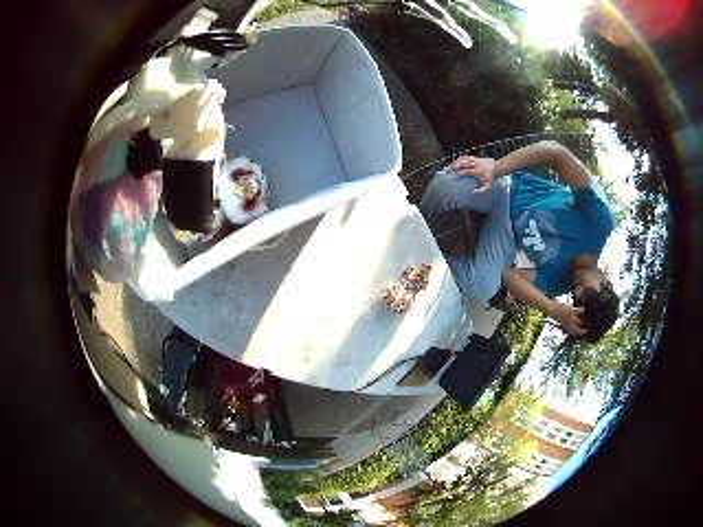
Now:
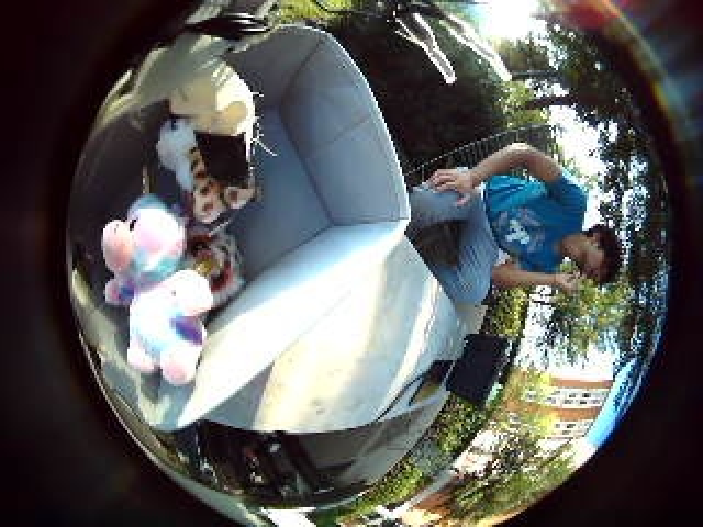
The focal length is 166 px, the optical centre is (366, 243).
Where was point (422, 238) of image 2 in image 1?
[444, 226]
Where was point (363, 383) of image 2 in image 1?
[354, 342]
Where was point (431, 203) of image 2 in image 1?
[450, 186]
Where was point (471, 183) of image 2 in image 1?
[493, 173]
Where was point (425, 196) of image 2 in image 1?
[445, 179]
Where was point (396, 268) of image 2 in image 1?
[406, 238]
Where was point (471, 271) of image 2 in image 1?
[484, 266]
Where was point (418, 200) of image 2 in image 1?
[439, 183]
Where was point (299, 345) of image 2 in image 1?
[302, 283]
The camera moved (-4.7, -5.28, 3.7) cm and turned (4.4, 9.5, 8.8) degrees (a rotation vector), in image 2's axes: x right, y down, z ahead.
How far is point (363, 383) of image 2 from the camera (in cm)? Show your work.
Match in image 1: (354, 342)
Lens distortion: too large to triangulate
Estimated depth: about 35.4 cm
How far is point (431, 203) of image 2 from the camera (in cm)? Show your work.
Match in image 1: (450, 186)
Lens distortion: too large to triangulate
Estimated depth: about 54.7 cm
